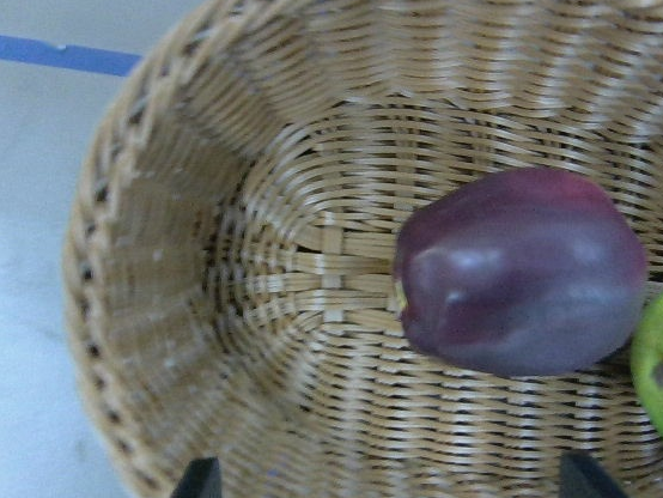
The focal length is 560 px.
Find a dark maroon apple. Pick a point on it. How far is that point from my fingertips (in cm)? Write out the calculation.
Where the fingertips would meet: pixel (386, 468), depth ≈ 16.0 cm
Dark maroon apple: pixel (519, 271), depth ≈ 18.5 cm
Forward = object depth - fingertip depth = 18.5 - 16.0 = 2.5 cm
Right of the fingertips ≈ 4.6 cm
Down from the fingertips ≈ -5.7 cm
Total distance = √(forward² + right² + down²) = √(2.5² + 4.6² + (-5.7)²) = 7.7 cm
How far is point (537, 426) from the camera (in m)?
0.267
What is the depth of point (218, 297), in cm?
25.0
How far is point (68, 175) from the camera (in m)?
0.242
